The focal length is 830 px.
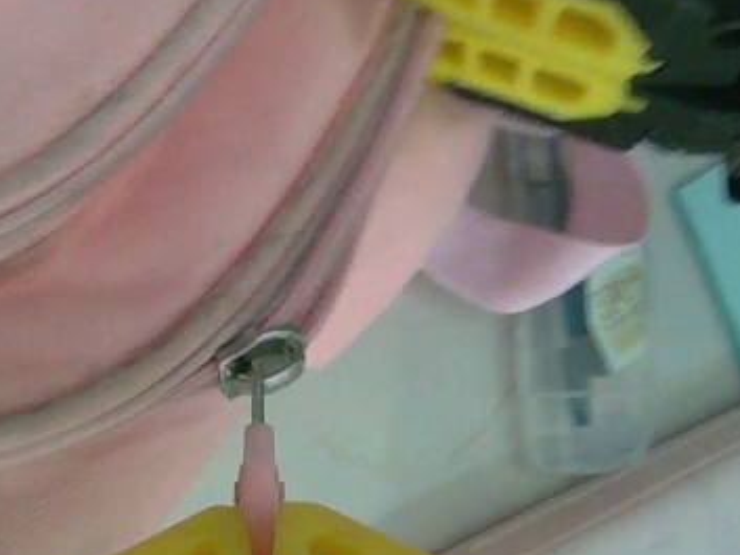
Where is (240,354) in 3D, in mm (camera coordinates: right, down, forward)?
(-19, 12, 122)

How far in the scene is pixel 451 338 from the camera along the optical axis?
240 millimetres

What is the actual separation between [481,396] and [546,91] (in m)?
0.114

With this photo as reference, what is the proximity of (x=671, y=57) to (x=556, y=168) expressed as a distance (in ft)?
0.377

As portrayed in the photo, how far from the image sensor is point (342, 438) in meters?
0.220

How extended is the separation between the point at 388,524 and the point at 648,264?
12.5 cm

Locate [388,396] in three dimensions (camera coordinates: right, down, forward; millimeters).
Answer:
(4, 32, 228)

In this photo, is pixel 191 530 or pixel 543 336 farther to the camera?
pixel 543 336

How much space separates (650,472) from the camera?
9.96 inches

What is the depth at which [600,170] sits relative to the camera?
0.792 ft

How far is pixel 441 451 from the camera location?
23.5cm

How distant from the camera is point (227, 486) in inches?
8.00

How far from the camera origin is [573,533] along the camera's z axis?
8.98 inches

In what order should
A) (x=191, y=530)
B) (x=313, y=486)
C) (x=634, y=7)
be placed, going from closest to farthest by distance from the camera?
(x=191, y=530) < (x=634, y=7) < (x=313, y=486)

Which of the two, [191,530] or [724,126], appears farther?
[724,126]

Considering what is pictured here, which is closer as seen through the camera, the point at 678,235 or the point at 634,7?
the point at 634,7

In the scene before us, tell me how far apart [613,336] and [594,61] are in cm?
13.3

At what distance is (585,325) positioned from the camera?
0.250 metres

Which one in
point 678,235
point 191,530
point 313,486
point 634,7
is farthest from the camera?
point 678,235

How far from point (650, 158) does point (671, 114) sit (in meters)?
0.146

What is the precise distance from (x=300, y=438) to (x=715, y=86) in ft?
0.414

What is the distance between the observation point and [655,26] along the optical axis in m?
0.127

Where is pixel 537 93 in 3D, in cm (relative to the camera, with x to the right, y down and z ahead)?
(2.9, -3.3, 15.2)
